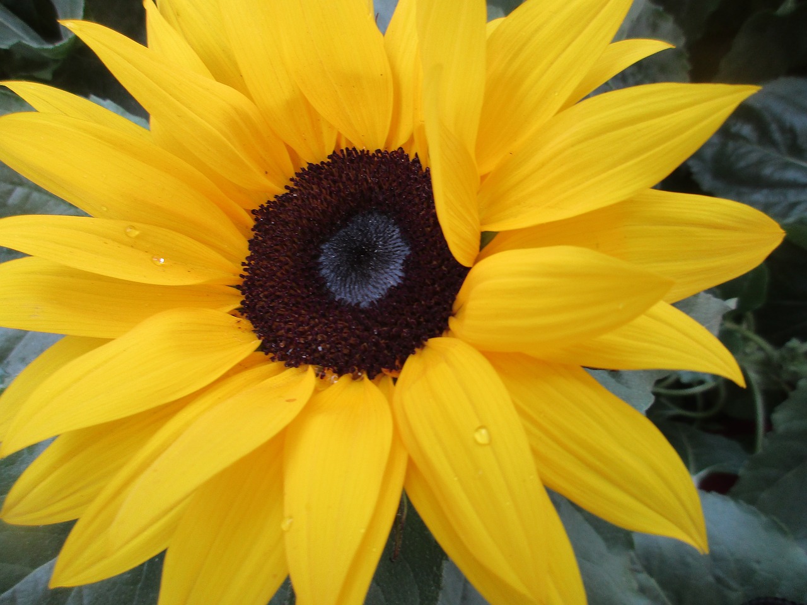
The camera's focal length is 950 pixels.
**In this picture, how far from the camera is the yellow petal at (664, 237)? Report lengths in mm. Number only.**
196

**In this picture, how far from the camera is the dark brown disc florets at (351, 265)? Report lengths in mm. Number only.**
251

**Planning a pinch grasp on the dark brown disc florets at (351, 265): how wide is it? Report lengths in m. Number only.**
0.06

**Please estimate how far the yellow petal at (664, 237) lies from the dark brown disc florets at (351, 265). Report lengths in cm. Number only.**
9

